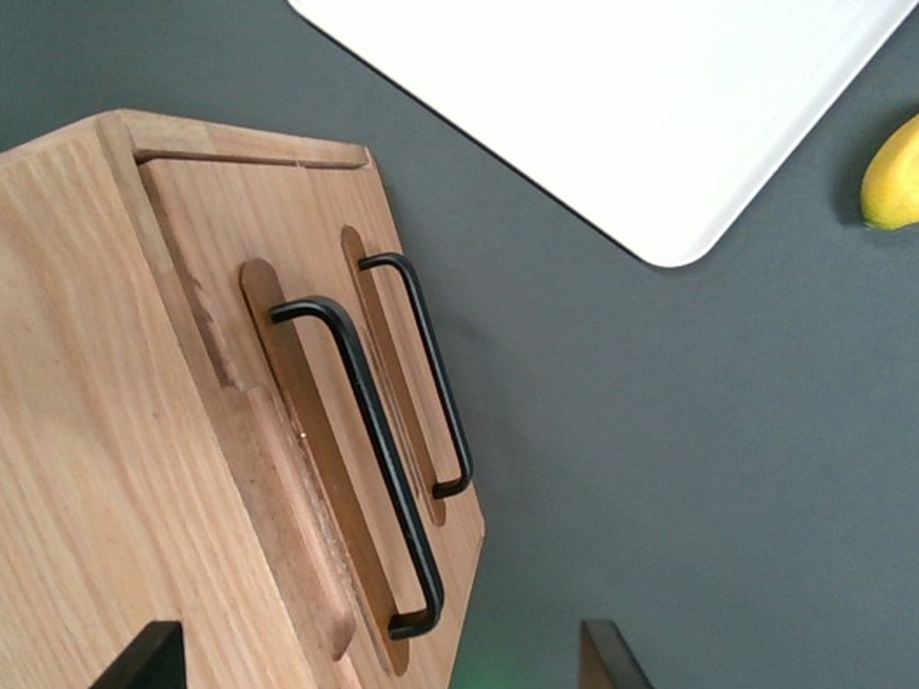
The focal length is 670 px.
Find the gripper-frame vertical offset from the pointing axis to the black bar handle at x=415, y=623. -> down 7.3cm
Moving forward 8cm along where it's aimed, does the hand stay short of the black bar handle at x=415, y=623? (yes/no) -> yes
